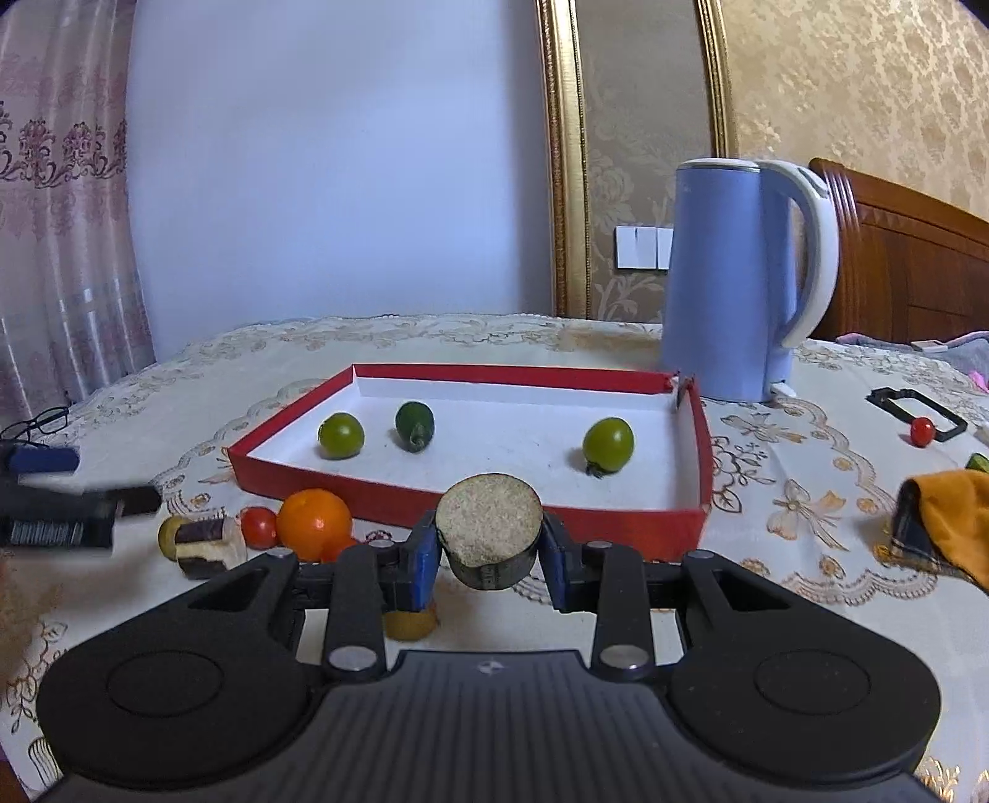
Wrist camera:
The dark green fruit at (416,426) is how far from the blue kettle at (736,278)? 0.309 meters
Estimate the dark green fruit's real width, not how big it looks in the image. 0.030 meters
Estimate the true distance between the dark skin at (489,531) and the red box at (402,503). 0.140 meters
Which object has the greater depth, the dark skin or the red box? the red box
